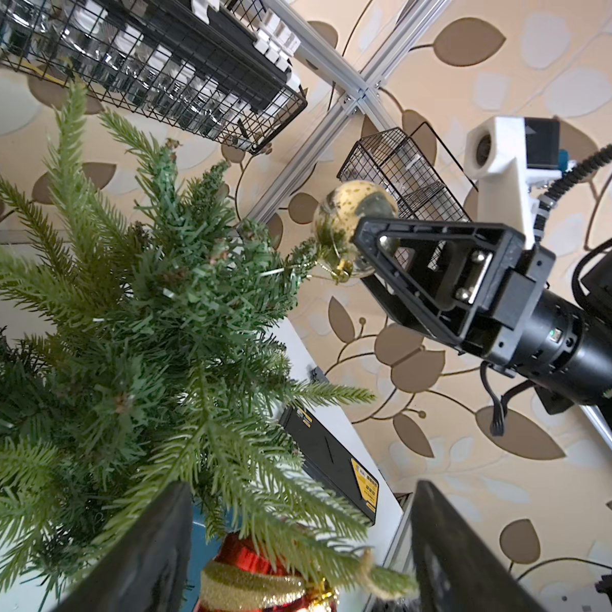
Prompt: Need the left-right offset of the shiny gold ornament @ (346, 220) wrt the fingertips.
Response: For the shiny gold ornament @ (346, 220): 2.7 cm right.

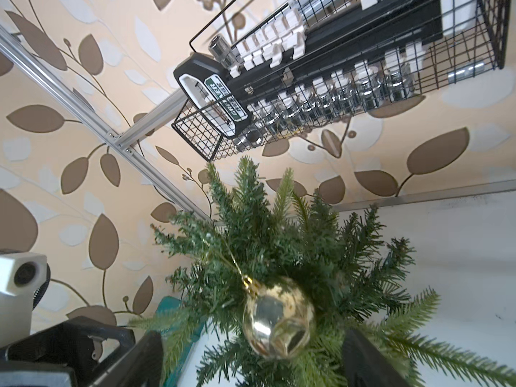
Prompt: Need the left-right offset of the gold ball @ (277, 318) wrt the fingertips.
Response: For the gold ball @ (277, 318): 2.0 cm right.

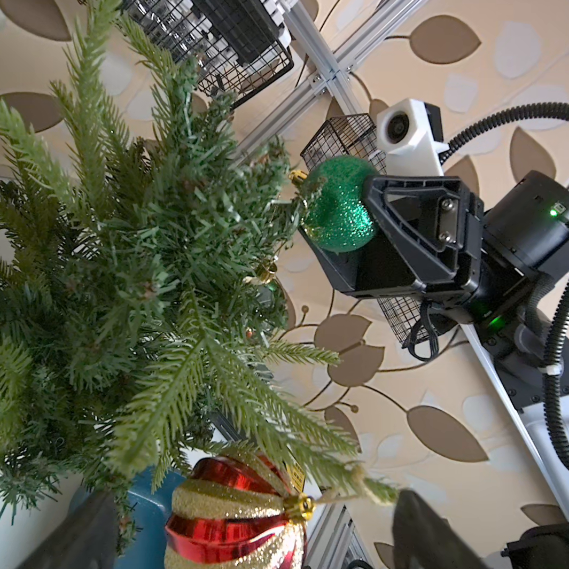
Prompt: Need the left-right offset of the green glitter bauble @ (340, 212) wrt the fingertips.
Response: For the green glitter bauble @ (340, 212): 5.6 cm right.

